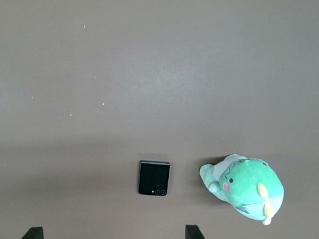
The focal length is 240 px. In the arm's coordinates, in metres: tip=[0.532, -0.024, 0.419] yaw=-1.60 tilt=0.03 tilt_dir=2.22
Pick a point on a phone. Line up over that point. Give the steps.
Phone: pixel (154, 177)
Where the gripper would land: (128, 144)
Offset right in the picture ~ 0.062 m
Offset up in the picture ~ -0.081 m
Picture right, in the arm's axes = (cos(yaw), sin(yaw)) = (cos(-1.60), sin(-1.60)) = (-0.029, -1.000)
Picture up, in the arm's axes = (-sin(yaw), cos(yaw)) = (1.000, -0.029)
Move = offset right * picture right + offset up * picture up = 0.062 * (-0.029, -1.000) + (-0.081) * (1.000, -0.029) = (-0.083, -0.060) m
New position = tip + move = (0.532, -0.024) + (-0.083, -0.060) = (0.449, -0.084) m
Distance to move = sqrt((-0.083)**2 + (-0.060)**2) = 0.102 m
Lined up before moving (within 0.02 m)? 0.102 >= 0.02, so no
